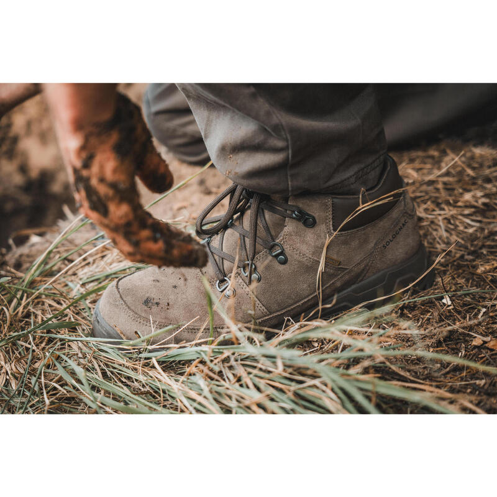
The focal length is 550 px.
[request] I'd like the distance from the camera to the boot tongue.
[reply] Maybe 0.470 m.
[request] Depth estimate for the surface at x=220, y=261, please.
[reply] I'd estimate 0.472 m.
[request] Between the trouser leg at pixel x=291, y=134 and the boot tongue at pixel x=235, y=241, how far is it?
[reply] Around 0.107 m.
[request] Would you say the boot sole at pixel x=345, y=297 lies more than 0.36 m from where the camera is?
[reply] yes
